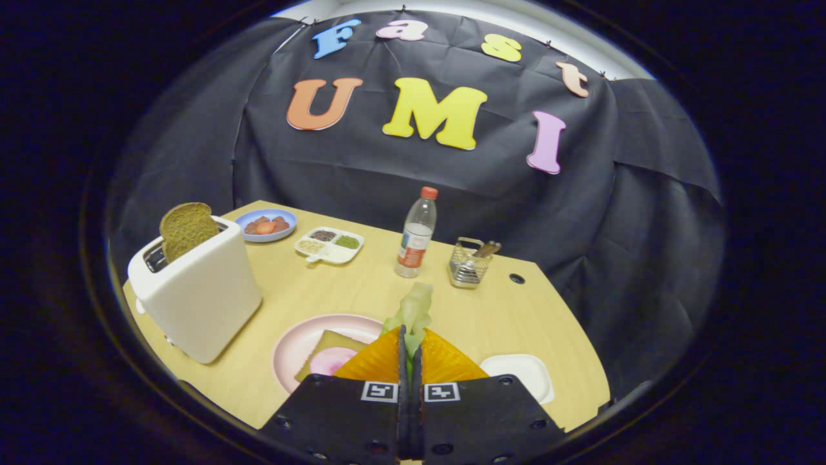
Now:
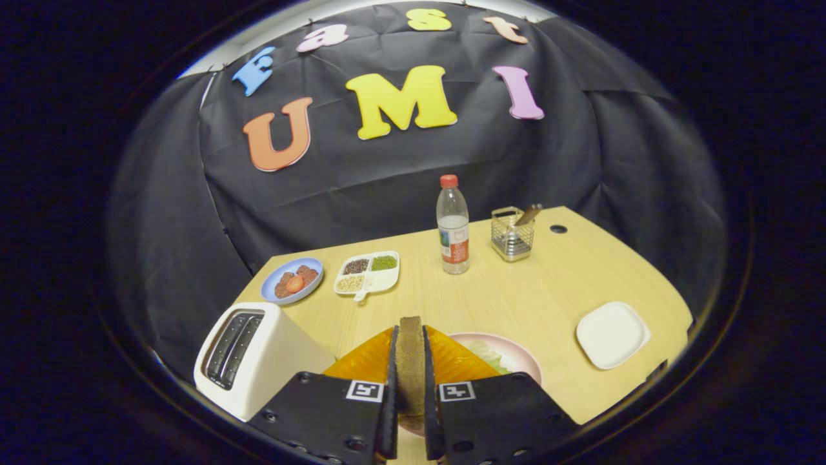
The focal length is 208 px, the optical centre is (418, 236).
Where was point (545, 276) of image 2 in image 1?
[477, 307]
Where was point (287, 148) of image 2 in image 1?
[320, 115]
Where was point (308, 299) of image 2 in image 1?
[269, 245]
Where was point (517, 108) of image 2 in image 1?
[535, 156]
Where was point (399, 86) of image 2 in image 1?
[438, 99]
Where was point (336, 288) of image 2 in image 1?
[297, 245]
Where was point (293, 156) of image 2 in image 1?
[321, 124]
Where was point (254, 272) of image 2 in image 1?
[237, 206]
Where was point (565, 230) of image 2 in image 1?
[522, 282]
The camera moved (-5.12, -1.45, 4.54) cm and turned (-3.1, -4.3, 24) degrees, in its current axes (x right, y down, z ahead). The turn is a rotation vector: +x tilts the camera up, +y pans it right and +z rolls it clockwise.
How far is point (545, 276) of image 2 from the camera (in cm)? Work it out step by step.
In image 1: (477, 307)
Lens distortion: too large to triangulate
Depth by eye ≈ 37.8 cm
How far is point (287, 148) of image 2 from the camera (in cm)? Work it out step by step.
In image 1: (320, 115)
Lens distortion: too large to triangulate
Depth by eye ≈ 59.5 cm
